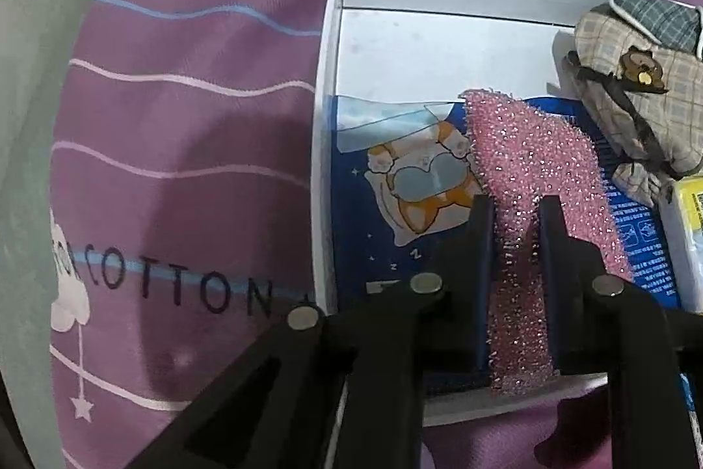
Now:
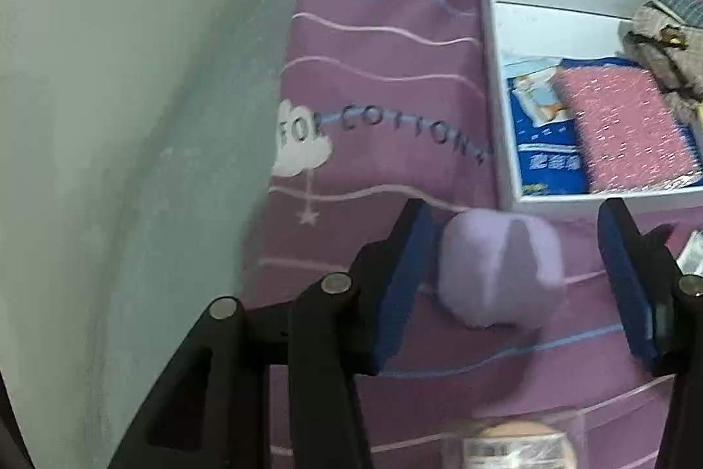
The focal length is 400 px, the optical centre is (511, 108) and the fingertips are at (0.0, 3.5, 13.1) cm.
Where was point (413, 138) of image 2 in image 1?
[170, 311]
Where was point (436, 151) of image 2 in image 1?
[208, 328]
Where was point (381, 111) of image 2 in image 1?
[122, 261]
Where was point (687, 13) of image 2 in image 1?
[661, 26]
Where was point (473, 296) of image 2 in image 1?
out of view
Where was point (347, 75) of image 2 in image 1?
[105, 171]
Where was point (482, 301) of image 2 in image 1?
out of view
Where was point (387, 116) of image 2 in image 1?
[132, 269]
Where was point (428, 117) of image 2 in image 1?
[197, 266]
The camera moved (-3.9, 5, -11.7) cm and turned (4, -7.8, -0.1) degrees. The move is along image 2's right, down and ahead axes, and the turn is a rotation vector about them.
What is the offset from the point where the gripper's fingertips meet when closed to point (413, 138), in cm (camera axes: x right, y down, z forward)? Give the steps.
In image 1: (170, 311)
Lens distortion: too large to triangulate
Estimated depth ≈ 20.6 cm
Right of the camera ≈ -5.2 cm
Down from the camera ≈ 1.6 cm
From the fingertips = (right, down, depth) - fingertips = (-5.2, 1.6, 20.6) - (0.0, 3.5, 13.1) = (-5.2, -1.9, 7.5) cm
Between the fingers? no
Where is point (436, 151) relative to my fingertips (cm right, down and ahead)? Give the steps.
In image 1: (208, 328)
Lens distortion: too large to triangulate
Estimated depth ≈ 21.1 cm
Right of the camera = (x - centre x) * depth / focal length = (436 - 511) * 21.1 / 400 = -4.0 cm
Down from the camera = (y - centre y) * depth / focal length = (151 - 108) * 21.1 / 400 = 2.3 cm
From the fingertips = (right, down, depth) - fingertips = (-4.0, 2.3, 21.1) - (0.0, 3.5, 13.1) = (-4.0, -1.2, 8.0) cm
Between the fingers? no
